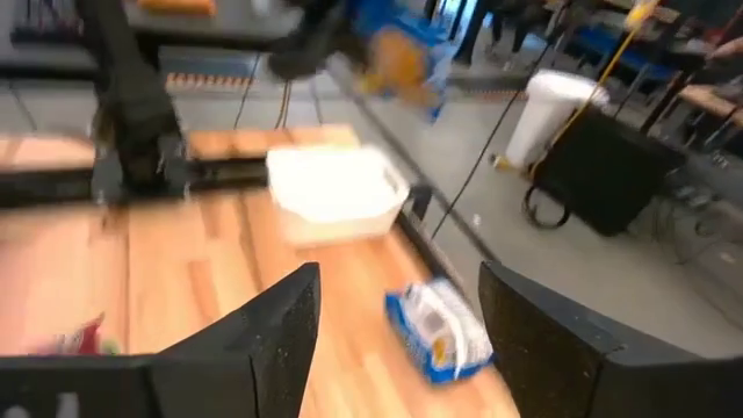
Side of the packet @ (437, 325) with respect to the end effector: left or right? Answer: right
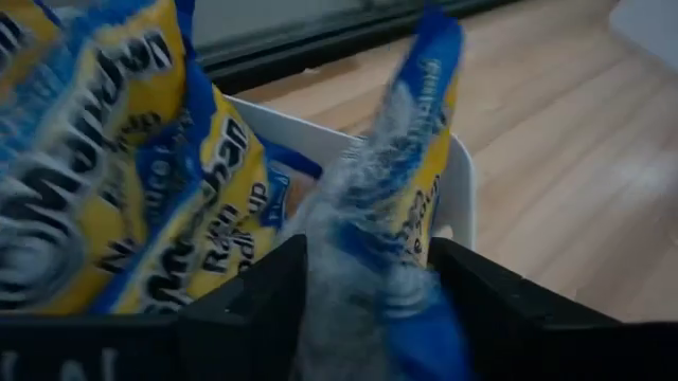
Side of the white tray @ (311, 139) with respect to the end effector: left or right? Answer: left
